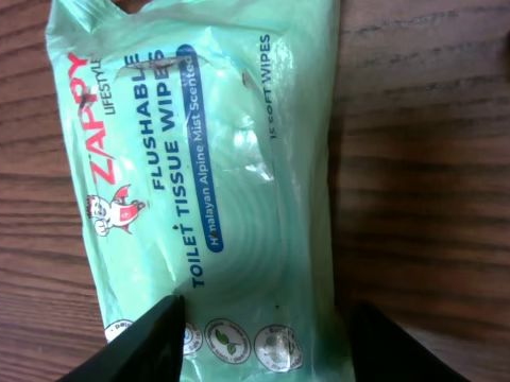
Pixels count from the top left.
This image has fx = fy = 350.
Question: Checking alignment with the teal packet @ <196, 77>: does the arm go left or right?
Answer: left

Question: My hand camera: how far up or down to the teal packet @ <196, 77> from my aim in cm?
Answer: up by 6.2

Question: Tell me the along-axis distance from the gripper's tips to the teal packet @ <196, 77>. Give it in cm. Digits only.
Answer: 0.8

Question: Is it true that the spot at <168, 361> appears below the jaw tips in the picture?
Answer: yes

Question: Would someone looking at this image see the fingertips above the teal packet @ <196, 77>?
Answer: no

